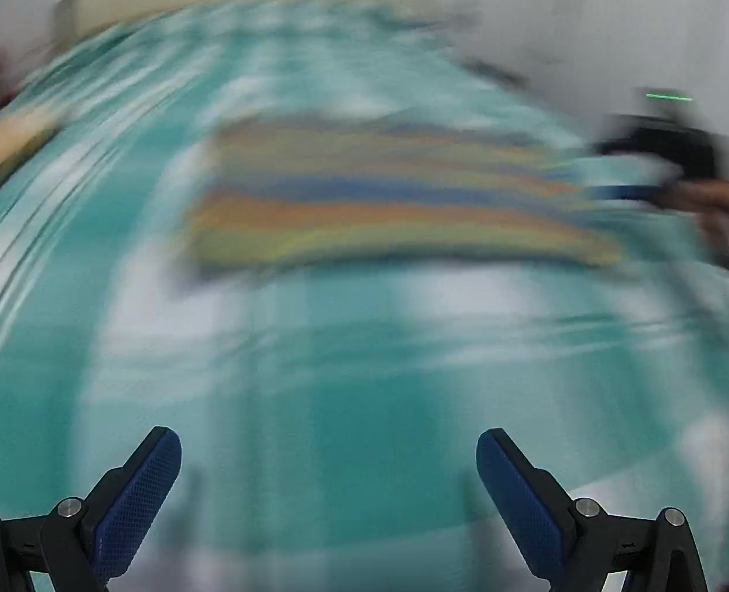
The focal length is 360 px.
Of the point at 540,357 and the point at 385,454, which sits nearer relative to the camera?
the point at 385,454

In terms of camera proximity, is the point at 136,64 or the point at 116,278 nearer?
the point at 116,278

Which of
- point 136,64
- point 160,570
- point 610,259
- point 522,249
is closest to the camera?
point 160,570

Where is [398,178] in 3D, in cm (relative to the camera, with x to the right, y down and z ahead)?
(3.2, -10.4, 30.6)

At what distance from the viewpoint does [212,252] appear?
208 millimetres

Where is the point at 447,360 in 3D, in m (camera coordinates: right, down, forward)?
(0.042, 0.031, 0.174)

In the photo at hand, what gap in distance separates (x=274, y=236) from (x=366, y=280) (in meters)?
0.066

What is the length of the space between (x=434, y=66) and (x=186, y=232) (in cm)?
110.1

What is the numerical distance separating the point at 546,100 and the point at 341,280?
1925 millimetres

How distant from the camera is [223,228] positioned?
223 mm

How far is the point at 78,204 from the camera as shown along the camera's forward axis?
0.751ft

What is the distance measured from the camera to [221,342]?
0.542 ft

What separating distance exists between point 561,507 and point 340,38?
4.809 ft

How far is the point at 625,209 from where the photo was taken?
0.398 meters

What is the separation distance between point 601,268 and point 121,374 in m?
0.362

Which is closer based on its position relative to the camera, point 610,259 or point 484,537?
point 484,537

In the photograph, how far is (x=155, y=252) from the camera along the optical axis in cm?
20.5

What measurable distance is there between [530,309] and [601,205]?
0.295 meters

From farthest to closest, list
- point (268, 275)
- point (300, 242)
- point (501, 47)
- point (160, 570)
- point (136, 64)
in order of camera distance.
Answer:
point (501, 47) > point (136, 64) > point (300, 242) > point (268, 275) > point (160, 570)

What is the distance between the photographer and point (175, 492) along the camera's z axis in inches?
4.26

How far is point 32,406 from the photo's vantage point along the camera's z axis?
0.111 m

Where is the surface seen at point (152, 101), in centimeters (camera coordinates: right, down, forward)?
(-34.1, -33.9, 46.2)

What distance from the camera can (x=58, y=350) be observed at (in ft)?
0.450
